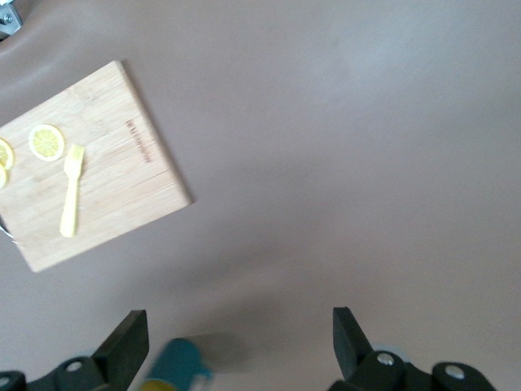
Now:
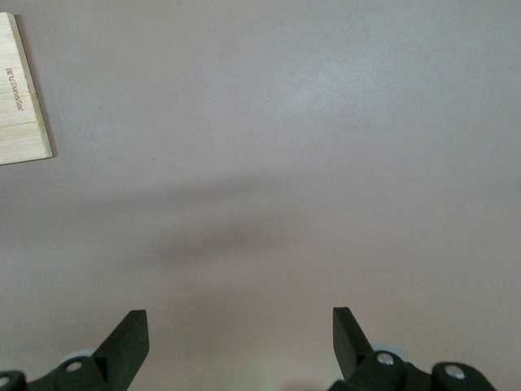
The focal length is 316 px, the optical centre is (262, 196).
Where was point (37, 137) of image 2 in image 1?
[173, 186]
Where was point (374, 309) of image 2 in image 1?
out of view
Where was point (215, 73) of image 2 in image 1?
[362, 48]
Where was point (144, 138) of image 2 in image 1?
[290, 152]
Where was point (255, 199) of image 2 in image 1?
[444, 188]
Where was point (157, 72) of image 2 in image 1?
[290, 70]
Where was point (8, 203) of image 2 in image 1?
[156, 265]
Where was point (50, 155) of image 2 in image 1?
[189, 201]
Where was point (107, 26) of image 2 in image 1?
[220, 36]
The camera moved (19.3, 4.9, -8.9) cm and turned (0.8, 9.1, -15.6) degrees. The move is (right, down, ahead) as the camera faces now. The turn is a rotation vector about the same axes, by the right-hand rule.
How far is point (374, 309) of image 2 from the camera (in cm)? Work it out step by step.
Same point in image 1: out of view, so can't triangulate
Depth by eye ≈ 60.9 cm
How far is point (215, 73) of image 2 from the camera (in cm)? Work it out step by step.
Same point in image 1: (362, 48)
Lens distortion: small
Without the rotation = (362, 48) rotated by (-0.8, -9.1, 15.6) degrees = (342, 84)
Shift in x = 342 − 215 = 127 px
Pixels from centre = 342 − 262 = 80 px
Depth = (focal length × move right − pixels from centre × move ahead) ÷ shift = (316 × 19.3 − 80 × (-8.9)) ÷ 127 = (6098.8 − (-712)) ÷ 127 = 6810.8 ÷ 127 = 53.6 cm
